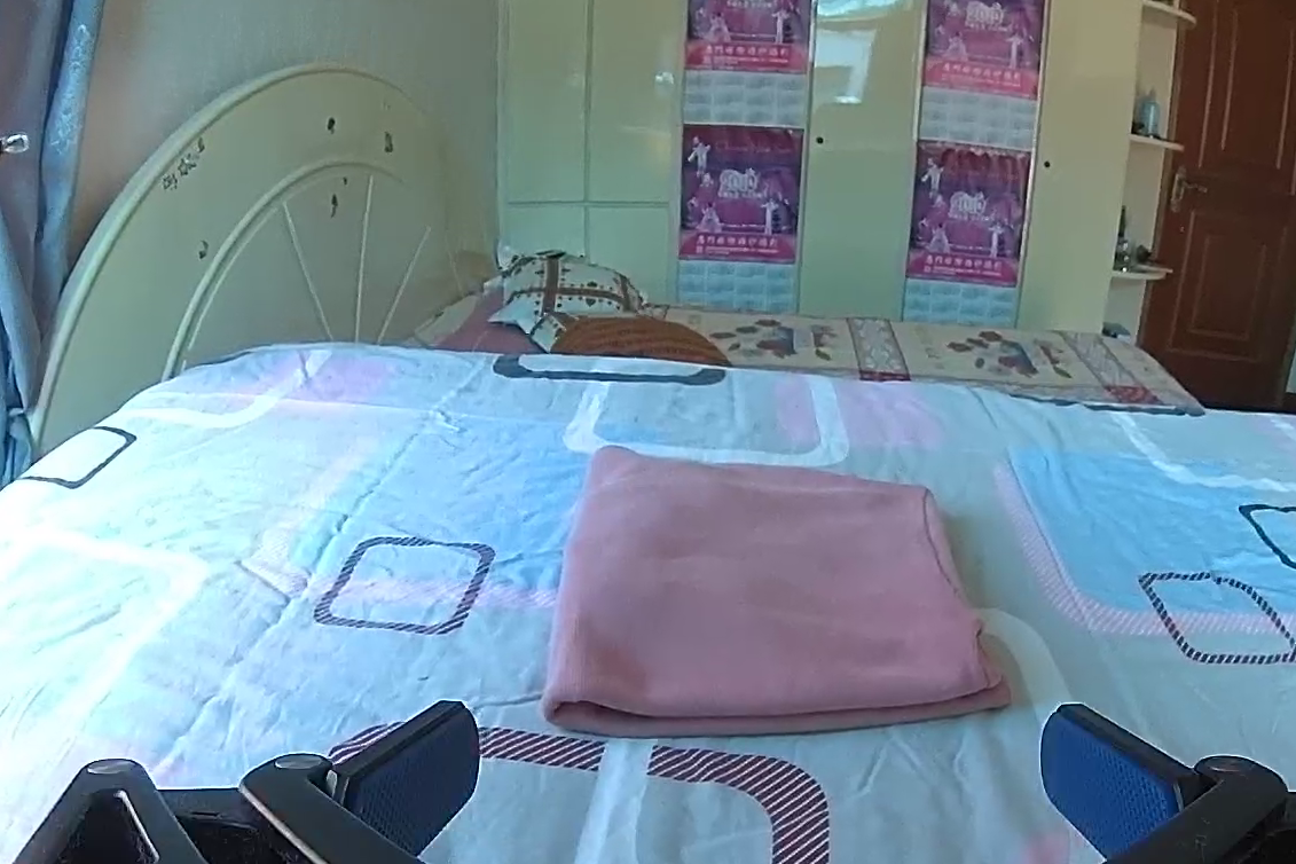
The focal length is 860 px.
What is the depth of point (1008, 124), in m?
2.554
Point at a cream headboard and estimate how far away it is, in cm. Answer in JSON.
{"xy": [249, 240], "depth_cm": 120.8}
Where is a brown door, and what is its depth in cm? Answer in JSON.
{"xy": [1251, 171], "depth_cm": 301.0}
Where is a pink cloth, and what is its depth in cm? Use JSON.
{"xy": [764, 601], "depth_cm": 49.5}
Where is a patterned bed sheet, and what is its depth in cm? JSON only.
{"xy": [191, 537], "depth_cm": 54.3}
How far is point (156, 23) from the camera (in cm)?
89.9
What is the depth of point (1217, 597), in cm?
57.3
